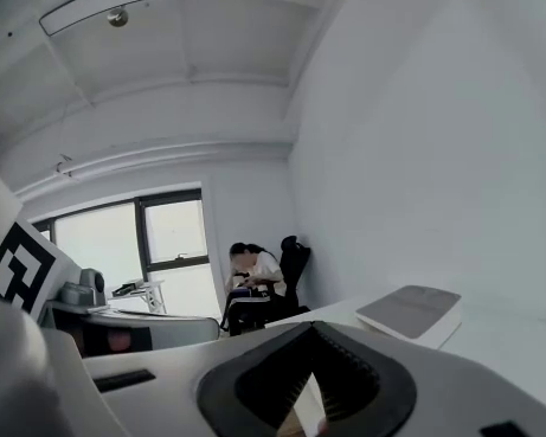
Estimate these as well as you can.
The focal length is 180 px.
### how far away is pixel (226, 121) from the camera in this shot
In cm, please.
206.6 centimeters

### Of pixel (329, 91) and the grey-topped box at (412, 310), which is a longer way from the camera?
pixel (329, 91)

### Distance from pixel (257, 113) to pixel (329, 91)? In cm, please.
130.4 centimeters

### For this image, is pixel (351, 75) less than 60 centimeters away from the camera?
nope

